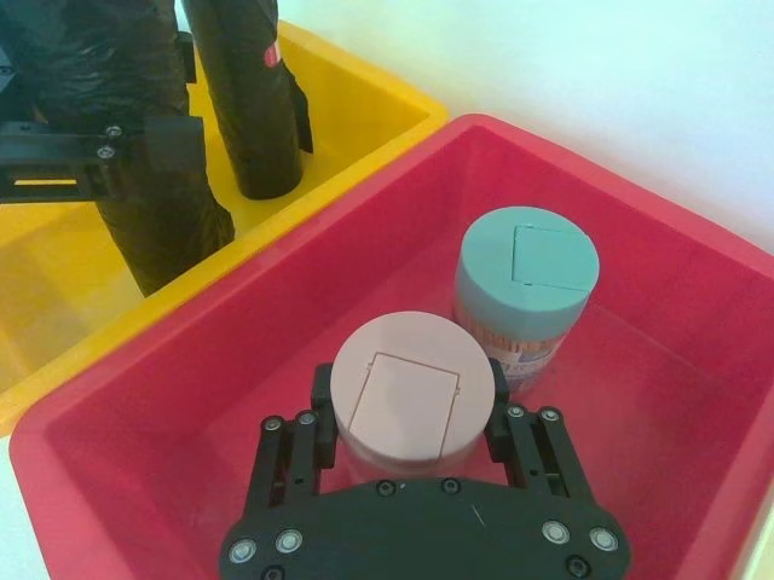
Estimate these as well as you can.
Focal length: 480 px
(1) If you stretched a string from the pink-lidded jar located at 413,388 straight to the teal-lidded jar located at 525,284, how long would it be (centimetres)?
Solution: About 5.4 cm, straight-line.
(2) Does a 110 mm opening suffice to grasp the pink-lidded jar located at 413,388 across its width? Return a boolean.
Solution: True
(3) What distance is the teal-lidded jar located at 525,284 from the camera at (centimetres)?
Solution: Looks like 16.3 cm.
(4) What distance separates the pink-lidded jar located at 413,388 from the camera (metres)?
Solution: I'd estimate 0.144 m.
